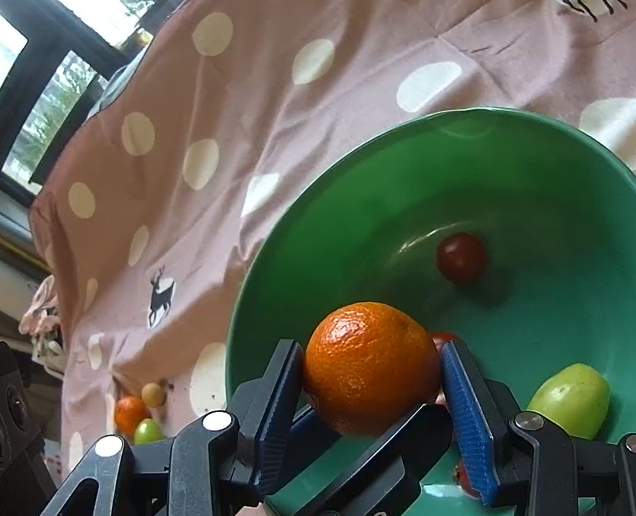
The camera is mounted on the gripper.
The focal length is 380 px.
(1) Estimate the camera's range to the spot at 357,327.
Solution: Somewhere near 10.9 cm.
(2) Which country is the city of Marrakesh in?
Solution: Morocco
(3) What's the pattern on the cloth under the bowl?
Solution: It has pale cream dots, with a dark deer printed on at least one of them.
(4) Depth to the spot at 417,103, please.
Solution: 30.9 cm or so.
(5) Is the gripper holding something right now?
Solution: Yes, a fruit.
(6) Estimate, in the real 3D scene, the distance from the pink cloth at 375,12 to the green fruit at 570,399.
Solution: Looks like 44.1 cm.
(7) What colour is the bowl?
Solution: Green
